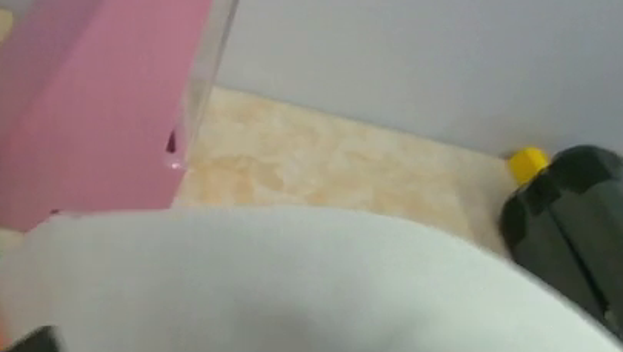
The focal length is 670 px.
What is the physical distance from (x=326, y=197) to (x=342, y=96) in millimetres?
104

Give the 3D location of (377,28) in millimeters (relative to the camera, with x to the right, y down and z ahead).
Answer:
(47, -109, 520)

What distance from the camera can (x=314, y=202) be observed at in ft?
1.608

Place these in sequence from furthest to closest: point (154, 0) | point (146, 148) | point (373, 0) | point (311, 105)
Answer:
point (311, 105) > point (373, 0) > point (146, 148) > point (154, 0)

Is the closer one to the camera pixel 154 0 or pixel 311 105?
pixel 154 0

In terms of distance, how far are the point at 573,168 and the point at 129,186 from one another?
1.216ft

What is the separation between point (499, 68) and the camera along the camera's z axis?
59.4 cm

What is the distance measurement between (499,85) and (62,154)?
0.416 meters

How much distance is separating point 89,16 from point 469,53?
0.369 metres

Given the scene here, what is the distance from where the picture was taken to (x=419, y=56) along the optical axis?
555 mm

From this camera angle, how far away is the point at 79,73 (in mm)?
283

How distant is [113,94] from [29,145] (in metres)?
0.048

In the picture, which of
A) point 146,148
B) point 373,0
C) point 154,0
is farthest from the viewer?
point 373,0

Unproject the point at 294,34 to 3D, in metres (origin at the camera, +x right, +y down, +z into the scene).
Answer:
(-0.014, -0.102, 0.500)

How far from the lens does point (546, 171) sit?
1.881 ft

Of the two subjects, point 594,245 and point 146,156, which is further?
point 594,245

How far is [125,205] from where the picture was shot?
34.4cm

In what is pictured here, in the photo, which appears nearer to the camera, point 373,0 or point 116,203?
point 116,203

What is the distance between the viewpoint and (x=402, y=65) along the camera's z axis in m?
0.558

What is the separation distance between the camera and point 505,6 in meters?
0.540

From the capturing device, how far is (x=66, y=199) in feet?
1.079

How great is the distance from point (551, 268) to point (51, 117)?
0.415 m

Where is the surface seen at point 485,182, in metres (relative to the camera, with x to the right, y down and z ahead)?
(0.160, 0.008, 0.648)
